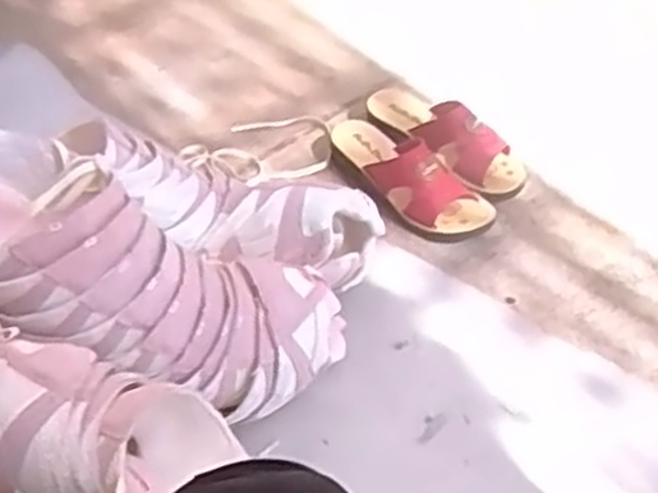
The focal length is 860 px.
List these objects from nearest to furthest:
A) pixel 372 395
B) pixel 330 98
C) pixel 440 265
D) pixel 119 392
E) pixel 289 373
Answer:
pixel 119 392 < pixel 289 373 < pixel 372 395 < pixel 440 265 < pixel 330 98

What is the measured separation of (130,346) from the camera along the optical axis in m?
0.696

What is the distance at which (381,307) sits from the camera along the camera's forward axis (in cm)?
89.9

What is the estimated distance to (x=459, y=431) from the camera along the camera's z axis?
0.827 m

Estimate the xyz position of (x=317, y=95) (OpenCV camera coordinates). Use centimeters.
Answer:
(-1.5, -20.1, 114.2)

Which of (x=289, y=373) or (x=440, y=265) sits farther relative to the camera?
(x=440, y=265)

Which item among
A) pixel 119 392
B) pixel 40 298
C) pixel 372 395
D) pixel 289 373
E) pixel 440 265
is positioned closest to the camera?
pixel 119 392

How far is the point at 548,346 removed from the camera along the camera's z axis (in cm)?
88.7

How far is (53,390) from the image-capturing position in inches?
20.29

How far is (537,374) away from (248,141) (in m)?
0.466

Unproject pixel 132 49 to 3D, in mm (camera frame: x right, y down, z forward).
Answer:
(-271, -272, 1192)

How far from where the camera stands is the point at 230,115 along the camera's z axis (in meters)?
1.114

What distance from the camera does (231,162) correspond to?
105.4cm

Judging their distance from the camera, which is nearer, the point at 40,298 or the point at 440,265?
the point at 40,298

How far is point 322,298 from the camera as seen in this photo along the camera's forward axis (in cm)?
77.5

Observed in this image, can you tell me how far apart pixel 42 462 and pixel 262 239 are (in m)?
0.370

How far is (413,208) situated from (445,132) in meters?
0.130

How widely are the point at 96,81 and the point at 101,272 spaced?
54.4 centimetres

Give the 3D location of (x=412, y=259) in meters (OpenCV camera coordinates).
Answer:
(0.091, 0.015, 0.940)

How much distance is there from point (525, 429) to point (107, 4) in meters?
0.861

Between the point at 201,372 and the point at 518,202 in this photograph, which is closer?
the point at 201,372

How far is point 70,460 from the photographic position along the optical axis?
496 millimetres

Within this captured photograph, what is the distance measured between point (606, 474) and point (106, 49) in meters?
0.838
